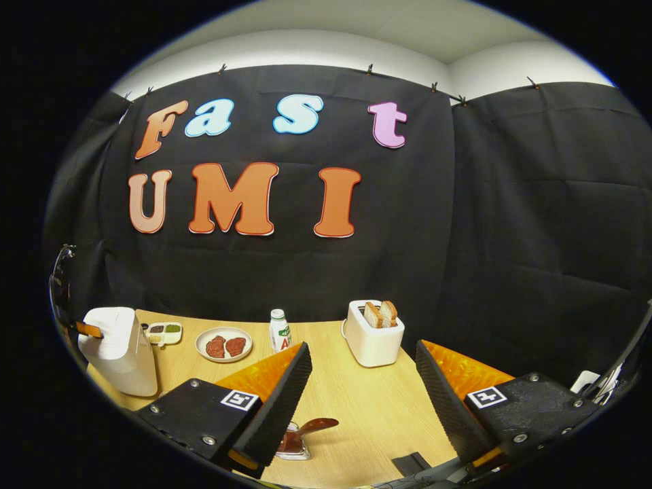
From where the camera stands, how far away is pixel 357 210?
2.707 feet

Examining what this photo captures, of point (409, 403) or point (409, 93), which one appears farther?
point (409, 93)

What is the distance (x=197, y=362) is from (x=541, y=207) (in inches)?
50.26

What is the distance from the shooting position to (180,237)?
0.754 meters

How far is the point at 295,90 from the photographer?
0.685 m

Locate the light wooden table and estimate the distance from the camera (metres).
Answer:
(359, 407), 0.362 metres

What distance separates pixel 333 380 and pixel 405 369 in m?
0.203

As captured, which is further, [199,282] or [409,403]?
[199,282]

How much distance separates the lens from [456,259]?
843mm

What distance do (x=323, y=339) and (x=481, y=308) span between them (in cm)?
63.2

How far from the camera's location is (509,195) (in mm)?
598

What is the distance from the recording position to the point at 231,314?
84.1 centimetres

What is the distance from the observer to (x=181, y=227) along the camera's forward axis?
2.451ft

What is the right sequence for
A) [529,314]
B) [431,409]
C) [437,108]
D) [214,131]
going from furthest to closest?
1. [437,108]
2. [214,131]
3. [529,314]
4. [431,409]

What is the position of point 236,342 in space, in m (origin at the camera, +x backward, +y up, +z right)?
(-0.620, -0.362, -0.315)

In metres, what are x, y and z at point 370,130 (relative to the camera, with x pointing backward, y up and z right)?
(-0.766, 0.528, 0.161)

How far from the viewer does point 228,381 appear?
85 mm

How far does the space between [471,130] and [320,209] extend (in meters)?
0.871
